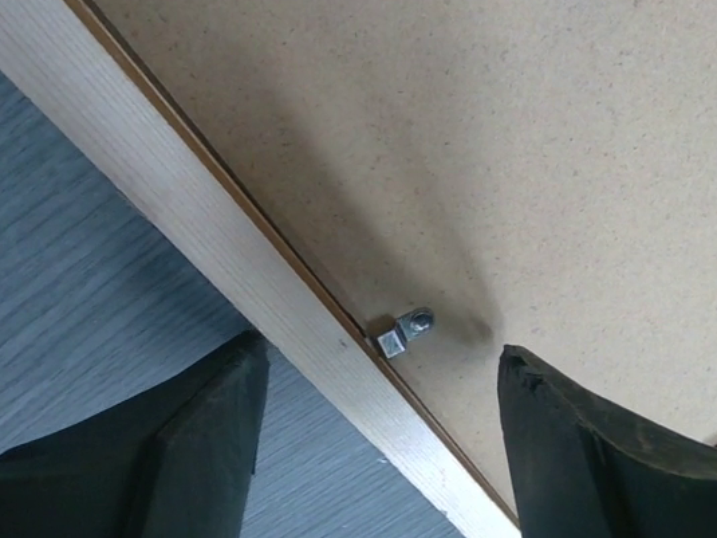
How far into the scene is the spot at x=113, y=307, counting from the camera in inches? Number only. 5.5
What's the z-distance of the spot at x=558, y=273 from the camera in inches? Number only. 5.7
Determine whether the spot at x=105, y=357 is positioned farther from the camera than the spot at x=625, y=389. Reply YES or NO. NO
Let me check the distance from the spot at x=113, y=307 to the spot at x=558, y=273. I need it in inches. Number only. 4.3
